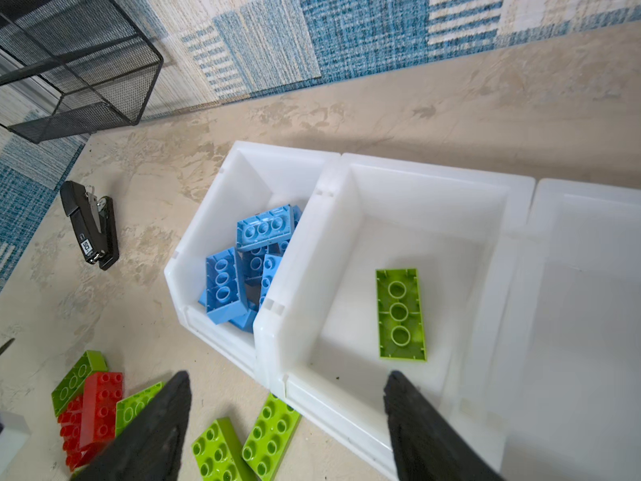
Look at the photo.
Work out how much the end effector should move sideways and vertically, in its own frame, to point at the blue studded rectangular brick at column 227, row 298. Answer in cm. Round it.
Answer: 5 to the left, 6 down
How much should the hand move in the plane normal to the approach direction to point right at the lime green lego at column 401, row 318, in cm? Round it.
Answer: 9 to the right, 6 down
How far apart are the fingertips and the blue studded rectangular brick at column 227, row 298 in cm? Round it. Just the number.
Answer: 15
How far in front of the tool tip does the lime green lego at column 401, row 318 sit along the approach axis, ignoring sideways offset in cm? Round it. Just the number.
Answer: 9
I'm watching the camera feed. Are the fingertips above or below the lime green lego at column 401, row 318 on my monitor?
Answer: below
